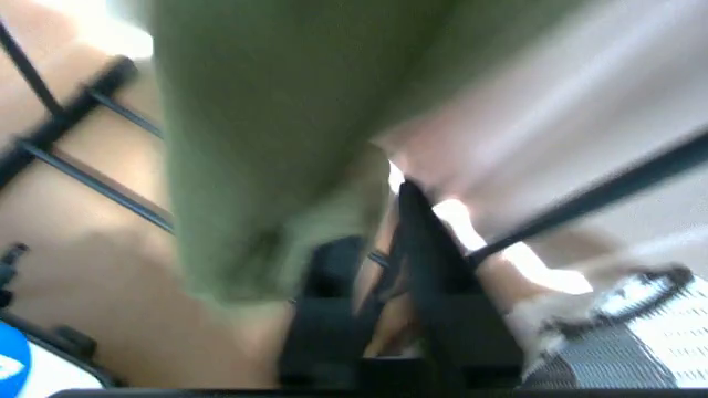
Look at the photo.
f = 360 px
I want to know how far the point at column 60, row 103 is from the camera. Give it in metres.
It's 0.689 metres away.

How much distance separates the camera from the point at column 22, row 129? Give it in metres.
Roughly 0.656 metres from the viewpoint.

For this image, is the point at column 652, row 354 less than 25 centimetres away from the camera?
no

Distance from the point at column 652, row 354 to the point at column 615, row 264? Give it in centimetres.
They're about 13.7 centimetres apart.

